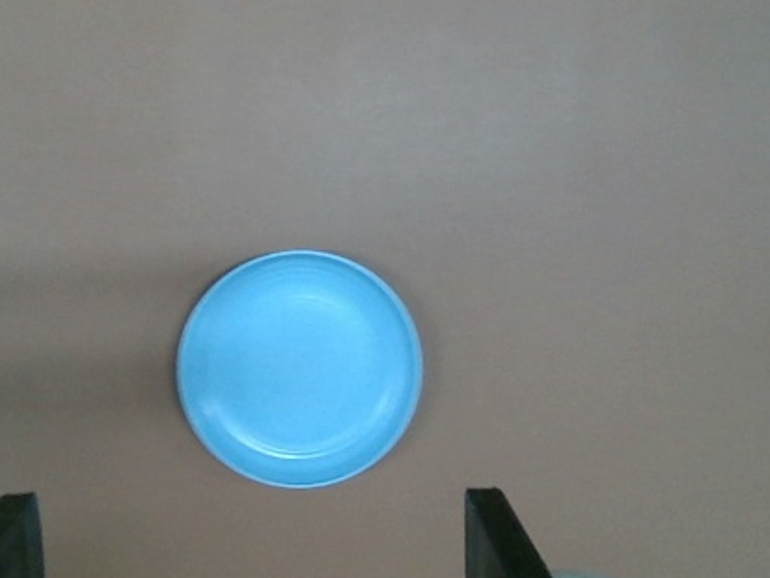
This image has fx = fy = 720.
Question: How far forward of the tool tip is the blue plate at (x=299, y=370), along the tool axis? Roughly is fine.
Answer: 43 cm

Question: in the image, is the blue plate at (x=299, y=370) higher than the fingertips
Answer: yes

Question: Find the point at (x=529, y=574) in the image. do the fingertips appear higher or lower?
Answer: higher

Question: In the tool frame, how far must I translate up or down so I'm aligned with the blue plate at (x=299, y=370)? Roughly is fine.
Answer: down 10 cm

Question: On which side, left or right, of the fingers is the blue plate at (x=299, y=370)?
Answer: right

